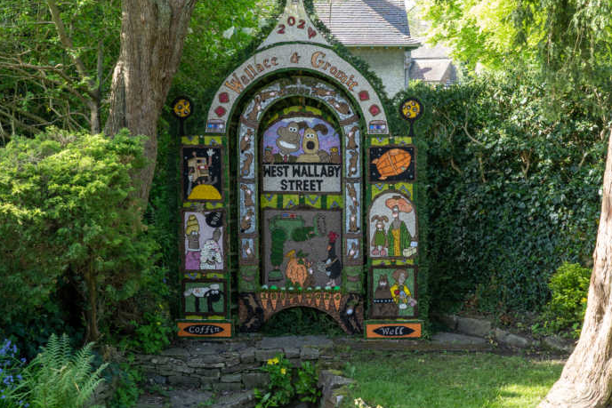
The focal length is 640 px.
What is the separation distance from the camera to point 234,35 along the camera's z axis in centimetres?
979

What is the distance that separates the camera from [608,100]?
308 inches

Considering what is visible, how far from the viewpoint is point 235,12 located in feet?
31.8

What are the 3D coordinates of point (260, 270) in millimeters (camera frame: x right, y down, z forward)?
(-603, 880, 8359)

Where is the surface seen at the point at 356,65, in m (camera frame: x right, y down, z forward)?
(0.62, -1.71, 7.84)

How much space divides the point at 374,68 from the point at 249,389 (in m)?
13.8

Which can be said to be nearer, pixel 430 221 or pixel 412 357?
pixel 412 357

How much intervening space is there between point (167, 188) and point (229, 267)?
1.25 metres

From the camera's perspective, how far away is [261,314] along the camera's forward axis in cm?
825

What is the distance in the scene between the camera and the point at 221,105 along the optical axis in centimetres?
794

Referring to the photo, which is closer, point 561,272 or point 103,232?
point 103,232

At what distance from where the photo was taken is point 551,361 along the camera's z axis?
715cm

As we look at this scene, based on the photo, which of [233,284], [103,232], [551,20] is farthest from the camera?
[233,284]

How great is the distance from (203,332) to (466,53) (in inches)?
432

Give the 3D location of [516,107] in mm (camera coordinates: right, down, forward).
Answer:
(2901, -1336, 8753)

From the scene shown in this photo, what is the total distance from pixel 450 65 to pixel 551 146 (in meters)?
31.9

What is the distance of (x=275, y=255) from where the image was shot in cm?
835

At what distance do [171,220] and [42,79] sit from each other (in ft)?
7.86

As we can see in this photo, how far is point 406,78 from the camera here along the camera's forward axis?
19355mm

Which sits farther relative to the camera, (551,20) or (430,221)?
(430,221)

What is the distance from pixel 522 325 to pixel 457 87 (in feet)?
11.5

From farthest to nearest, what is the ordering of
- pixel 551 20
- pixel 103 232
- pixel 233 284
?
pixel 233 284 → pixel 551 20 → pixel 103 232

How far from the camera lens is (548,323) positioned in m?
7.99
